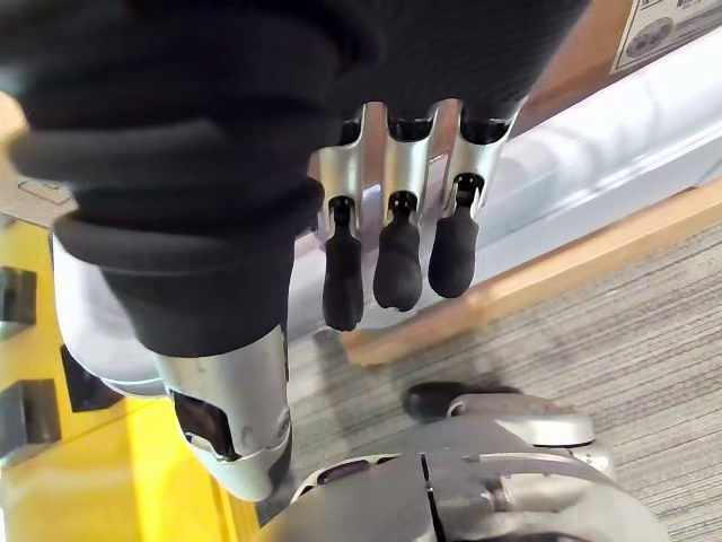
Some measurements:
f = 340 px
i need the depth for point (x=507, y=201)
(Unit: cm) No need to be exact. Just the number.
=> 15
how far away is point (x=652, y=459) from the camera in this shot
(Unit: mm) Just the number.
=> 457
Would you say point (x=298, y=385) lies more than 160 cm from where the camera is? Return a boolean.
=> False
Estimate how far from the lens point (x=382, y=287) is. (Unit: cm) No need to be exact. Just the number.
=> 12
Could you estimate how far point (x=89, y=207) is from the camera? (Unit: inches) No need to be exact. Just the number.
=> 2
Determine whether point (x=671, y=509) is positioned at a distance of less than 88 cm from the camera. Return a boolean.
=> True
